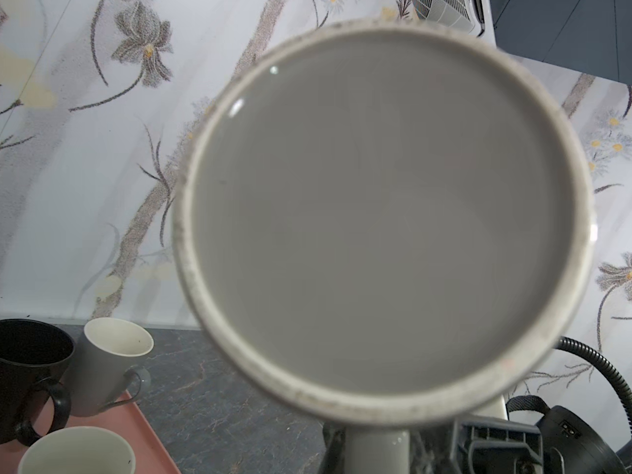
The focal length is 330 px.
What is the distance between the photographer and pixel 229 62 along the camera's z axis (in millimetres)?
679

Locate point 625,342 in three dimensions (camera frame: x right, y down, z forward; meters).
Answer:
(0.572, 0.182, 0.506)

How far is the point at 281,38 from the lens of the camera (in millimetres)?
716

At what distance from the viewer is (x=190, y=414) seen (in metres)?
0.579

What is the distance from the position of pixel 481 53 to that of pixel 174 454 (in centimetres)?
59.0

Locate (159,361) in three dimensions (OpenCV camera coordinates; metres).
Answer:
(-0.279, 0.217, 0.660)

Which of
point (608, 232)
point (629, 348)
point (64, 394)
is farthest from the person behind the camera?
point (608, 232)

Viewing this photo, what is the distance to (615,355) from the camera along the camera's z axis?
0.511m

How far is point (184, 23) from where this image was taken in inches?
24.04

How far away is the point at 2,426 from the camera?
0.411 meters

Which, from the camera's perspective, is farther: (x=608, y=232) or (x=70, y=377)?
(x=608, y=232)

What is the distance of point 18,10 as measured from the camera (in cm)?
50.2

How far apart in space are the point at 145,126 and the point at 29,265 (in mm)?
275

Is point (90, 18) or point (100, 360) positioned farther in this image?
point (90, 18)

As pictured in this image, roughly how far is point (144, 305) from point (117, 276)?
91 mm

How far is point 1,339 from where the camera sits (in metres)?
0.440

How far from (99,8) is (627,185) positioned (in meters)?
0.937

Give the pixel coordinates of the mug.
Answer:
(384,220)
